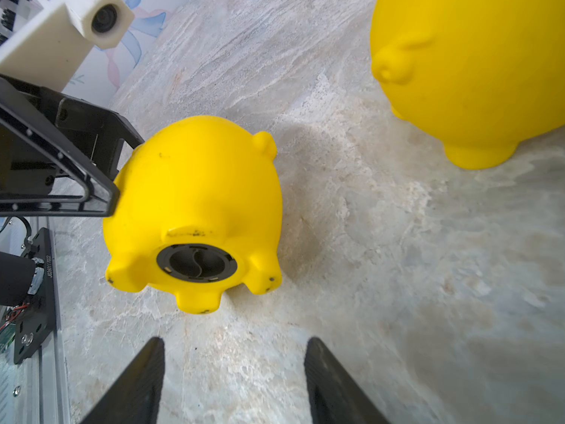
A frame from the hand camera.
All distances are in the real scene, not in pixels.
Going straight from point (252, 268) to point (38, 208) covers 113 millimetres.
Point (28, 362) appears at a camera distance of 252 millimetres.
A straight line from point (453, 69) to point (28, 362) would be 450 millimetres long.
